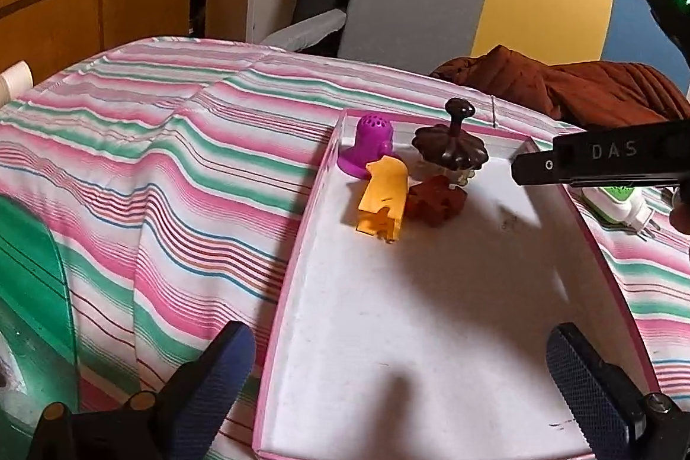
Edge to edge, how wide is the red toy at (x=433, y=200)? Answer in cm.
Roughly 4.1 cm

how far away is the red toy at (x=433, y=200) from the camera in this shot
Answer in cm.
Roughly 25.8 cm

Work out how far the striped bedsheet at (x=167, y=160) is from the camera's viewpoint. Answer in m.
Roughly 0.239 m

